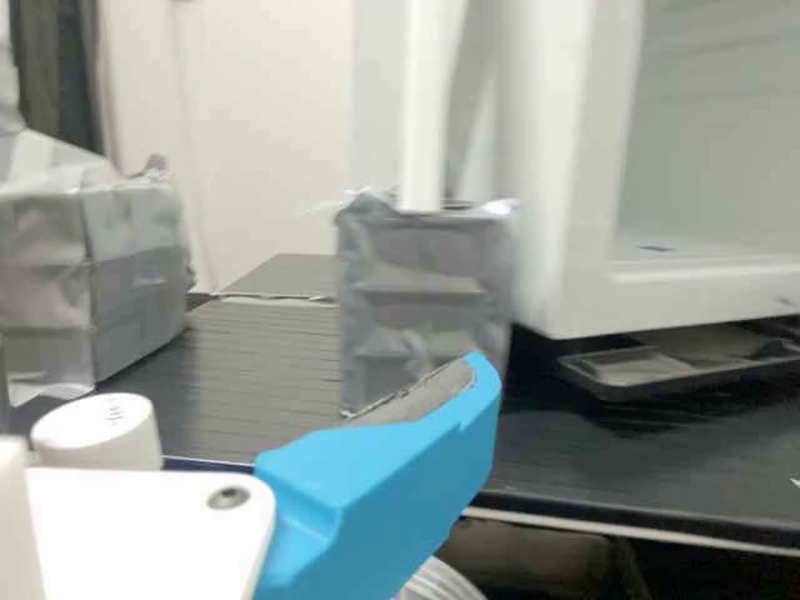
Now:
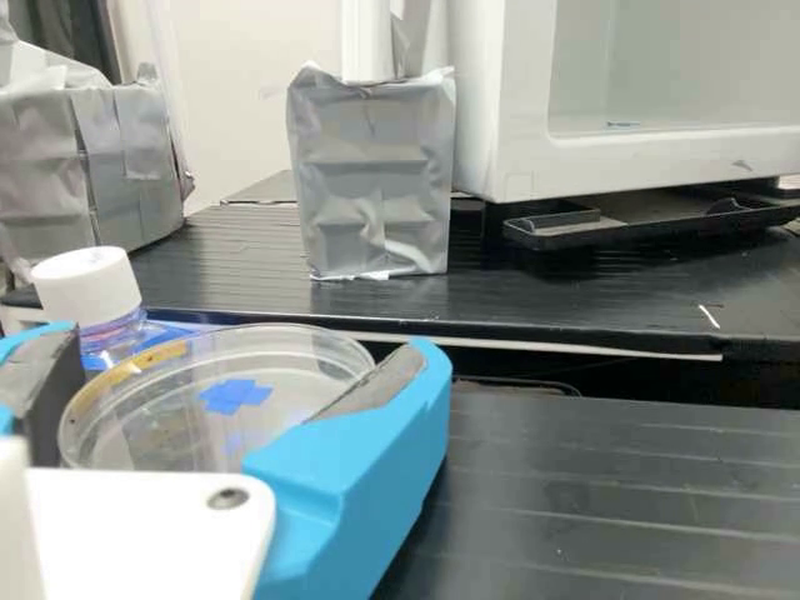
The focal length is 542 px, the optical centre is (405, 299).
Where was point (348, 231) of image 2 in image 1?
[391, 365]
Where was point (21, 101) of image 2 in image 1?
[25, 202]
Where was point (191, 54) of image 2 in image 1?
[184, 127]
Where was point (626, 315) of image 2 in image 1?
[725, 493]
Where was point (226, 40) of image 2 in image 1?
[222, 117]
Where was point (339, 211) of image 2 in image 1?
[383, 343]
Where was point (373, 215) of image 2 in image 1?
[420, 348]
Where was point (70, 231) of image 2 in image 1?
[63, 345]
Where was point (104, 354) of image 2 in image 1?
hidden
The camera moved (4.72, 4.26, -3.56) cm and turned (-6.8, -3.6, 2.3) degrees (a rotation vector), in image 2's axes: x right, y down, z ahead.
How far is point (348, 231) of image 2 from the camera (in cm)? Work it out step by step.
Match in image 1: (391, 365)
Lens distortion: small
Corrected for the turn = (391, 365) rotated by (6.8, 3.6, -2.3) degrees = (426, 300)
Disparity in x = 426 - 348 = 78 px
Pixels from centre = 426 - 405 = 21 px
Depth = (focal length * move right - pixels from centre * move ahead) / disparity = (542 * 4.72 - 21 * (-3.56)) / 78 = (2558.24 - (-74.76)) / 78 = 2633 / 78 = 33.8 cm
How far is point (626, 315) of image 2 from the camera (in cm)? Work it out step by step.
Match in image 1: (725, 493)
Lens distortion: small
Corrected for the turn = (725, 493) rotated by (6.8, 3.6, -2.3) degrees = (767, 416)
Disparity in x = 767 - 626 = 141 px
Pixels from centre = 767 - 405 = 362 px
Depth = (focal length * move right - pixels from centre * move ahead) / disparity = (542 * 4.72 - 362 * (-3.56)) / 141 = (2558.24 - (-1288.72)) / 141 = 3846.96 / 141 = 27.3 cm
